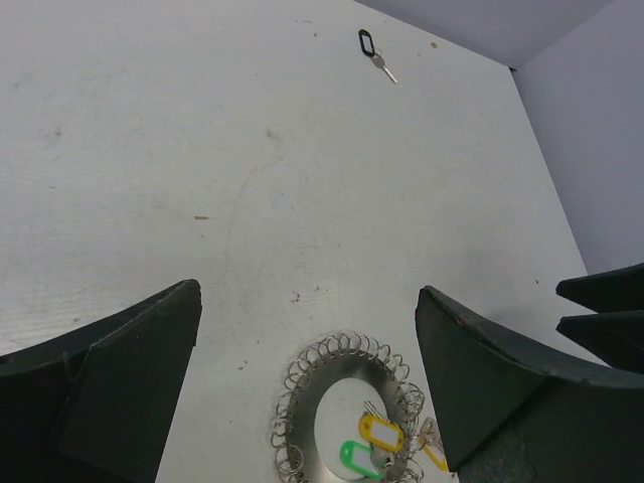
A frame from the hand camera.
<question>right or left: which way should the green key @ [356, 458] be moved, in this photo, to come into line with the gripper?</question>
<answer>left</answer>
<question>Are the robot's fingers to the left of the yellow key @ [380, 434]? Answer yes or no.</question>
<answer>Yes.</answer>
